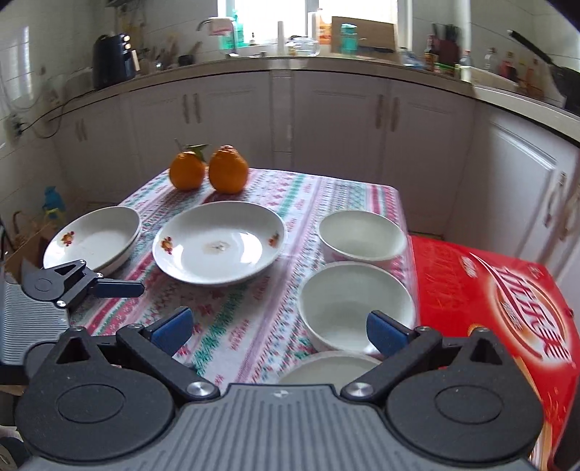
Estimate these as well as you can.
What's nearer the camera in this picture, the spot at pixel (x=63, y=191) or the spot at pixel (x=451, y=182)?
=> The spot at pixel (x=451, y=182) sits closer.
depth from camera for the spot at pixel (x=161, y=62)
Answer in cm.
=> The depth is 122.8 cm.
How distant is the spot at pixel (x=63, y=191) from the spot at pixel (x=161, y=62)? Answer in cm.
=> Straight line: 113.0 cm.
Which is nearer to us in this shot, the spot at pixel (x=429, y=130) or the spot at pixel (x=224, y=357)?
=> The spot at pixel (x=224, y=357), by the look of it.
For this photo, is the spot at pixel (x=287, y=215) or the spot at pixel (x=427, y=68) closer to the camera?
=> The spot at pixel (x=287, y=215) is in front.
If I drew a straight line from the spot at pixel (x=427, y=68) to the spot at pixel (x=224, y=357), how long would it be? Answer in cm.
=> Around 150.1 cm, point to point.
